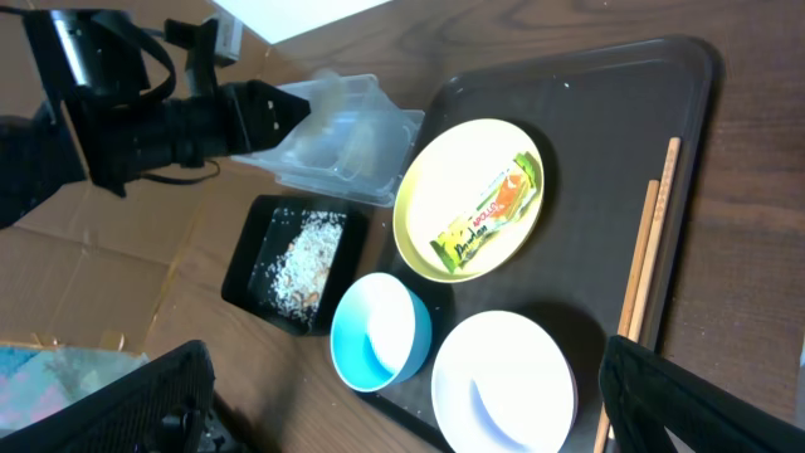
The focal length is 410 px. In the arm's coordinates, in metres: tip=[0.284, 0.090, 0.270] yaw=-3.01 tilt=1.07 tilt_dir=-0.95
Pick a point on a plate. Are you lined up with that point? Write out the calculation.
Plate: at (466, 157)
Spot straight below the gripper: (654, 408)
Error right in the image: about -0.128 m
Error up in the image: about 0.264 m
Image right, in the arm's axes = (cos(yaw), sin(yaw)) = (cos(-3.01), sin(-3.01)) = (-0.991, -0.131)
Image up, in the arm's axes = (-sin(yaw), cos(yaw)) = (0.131, -0.991)
Move = error right * image right + error up * image up = -0.128 * (-0.991, -0.131) + 0.264 * (0.131, -0.991) = (0.161, -0.245) m
Goal = tip + move = (0.284, 0.090) + (0.161, -0.245) = (0.445, -0.155) m
Distance to move = sqrt(0.161^2 + (-0.245)^2) = 0.293 m
Lined up (within 0.02 m)? 0.293 >= 0.02, so no
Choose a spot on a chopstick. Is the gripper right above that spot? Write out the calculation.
Chopstick: at (655, 206)
Spot straight below the gripper: (654, 408)
Error right in the image: about 0.036 m
Error up in the image: about 0.144 m
Image right, in the arm's axes = (cos(yaw), sin(yaw)) = (cos(-3.01), sin(-3.01)) = (-0.991, -0.131)
Image up, in the arm's axes = (-sin(yaw), cos(yaw)) = (0.131, -0.991)
Move = error right * image right + error up * image up = 0.036 * (-0.991, -0.131) + 0.144 * (0.131, -0.991) = (-0.017, -0.147) m
Goal = tip + move = (0.284, 0.090) + (-0.017, -0.147) = (0.267, -0.057) m
Distance to move = sqrt((-0.017)^2 + (-0.147)^2) = 0.148 m
Lined up (within 0.02 m)? 0.148 >= 0.02, so no
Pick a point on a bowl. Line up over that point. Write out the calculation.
Bowl: at (381, 332)
Spot straight below the gripper: (654, 408)
Error right in the image: about -0.254 m
Error up in the image: about 0.083 m
Image right, in the arm's axes = (cos(yaw), sin(yaw)) = (cos(-3.01), sin(-3.01)) = (-0.991, -0.131)
Image up, in the arm's axes = (-sin(yaw), cos(yaw)) = (0.131, -0.991)
Move = error right * image right + error up * image up = -0.254 * (-0.991, -0.131) + 0.083 * (0.131, -0.991) = (0.263, -0.049) m
Goal = tip + move = (0.284, 0.090) + (0.263, -0.049) = (0.547, 0.041) m
Distance to move = sqrt(0.263^2 + (-0.049)^2) = 0.268 m
Already lined up (within 0.02 m)? 0.268 >= 0.02, so no
